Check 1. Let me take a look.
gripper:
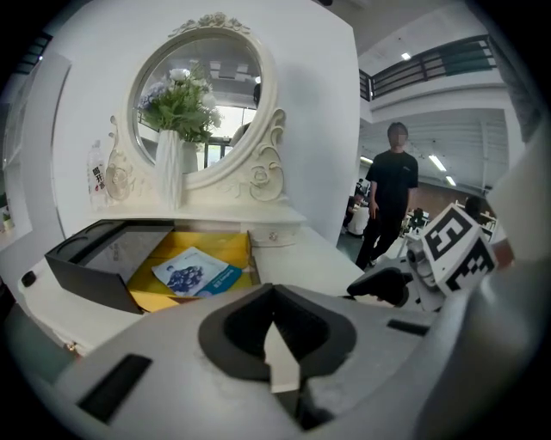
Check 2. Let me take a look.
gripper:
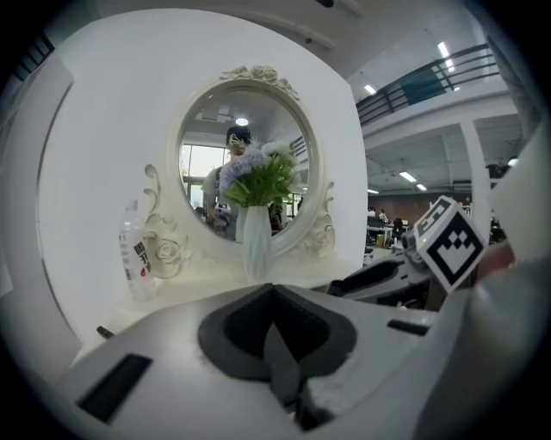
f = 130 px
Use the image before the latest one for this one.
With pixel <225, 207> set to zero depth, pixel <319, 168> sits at 0.116 m.
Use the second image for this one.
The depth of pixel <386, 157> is 2.772 m.
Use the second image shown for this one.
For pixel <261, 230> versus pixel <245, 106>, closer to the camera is pixel <261, 230>.
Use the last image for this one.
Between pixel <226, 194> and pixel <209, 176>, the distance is 0.101 m.
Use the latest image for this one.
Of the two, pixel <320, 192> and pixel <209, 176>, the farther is pixel <320, 192>.
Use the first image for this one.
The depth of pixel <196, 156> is 0.400 m.
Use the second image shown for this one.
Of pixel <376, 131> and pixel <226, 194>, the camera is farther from pixel <376, 131>.
